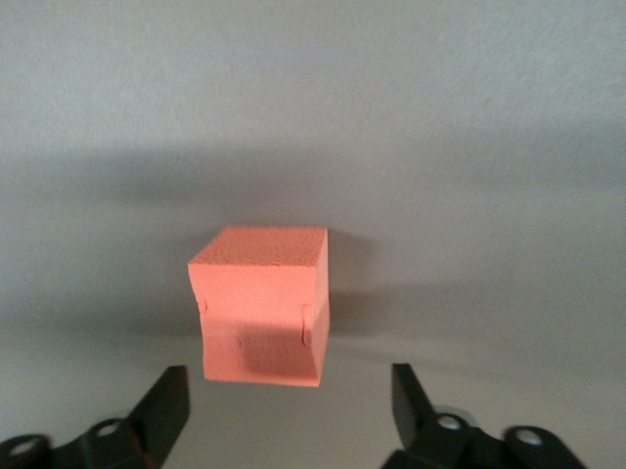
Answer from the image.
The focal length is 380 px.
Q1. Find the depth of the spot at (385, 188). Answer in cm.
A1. 20.6 cm

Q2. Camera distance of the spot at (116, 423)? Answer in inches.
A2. 4.3 in

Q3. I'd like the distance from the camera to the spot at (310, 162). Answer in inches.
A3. 7.9 in

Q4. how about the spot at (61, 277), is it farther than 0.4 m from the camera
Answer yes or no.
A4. No

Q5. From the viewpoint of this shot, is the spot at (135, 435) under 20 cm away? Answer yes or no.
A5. Yes

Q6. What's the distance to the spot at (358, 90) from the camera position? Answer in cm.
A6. 18.8 cm

